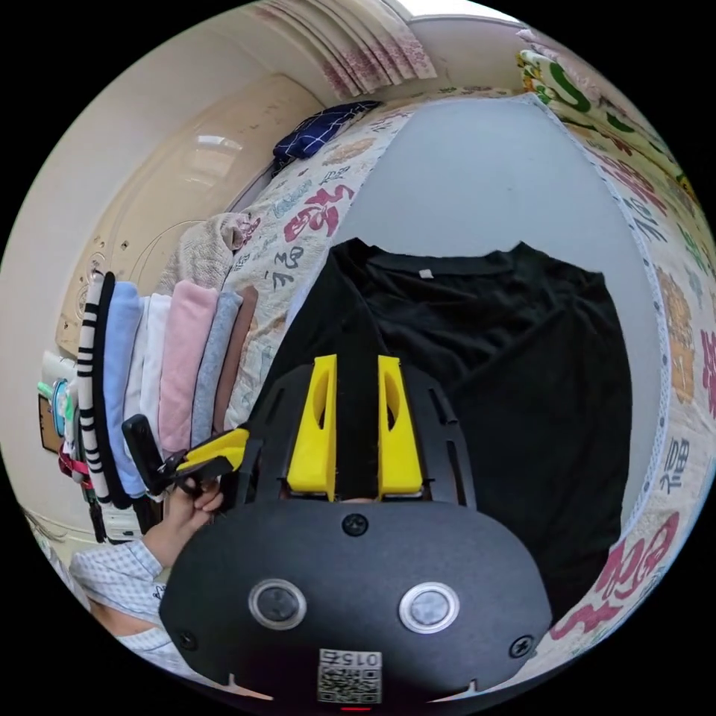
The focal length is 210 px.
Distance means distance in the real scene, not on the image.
Please estimate how far point column 435, row 248 lies from point column 514, row 344.
Around 206 mm.
Which of point column 435, row 248 and point column 227, row 317 is at the greater distance from the camera?
Point column 227, row 317 is further away.
Depth estimate for point column 165, row 359, please.
It's 400 mm away.
What is the distance between the camera and point column 514, row 344?
199 mm from the camera.
Is point column 426, row 185 or point column 228, row 421 the nearer one?
That's point column 426, row 185.
For this image, determine the depth of point column 424, row 271.
The depth is 287 mm.
Estimate the true distance between point column 228, row 421 and point column 227, row 317.
They're about 281 mm apart.
Next, the distance between point column 426, row 185 and point column 165, row 359.
roughly 743 mm
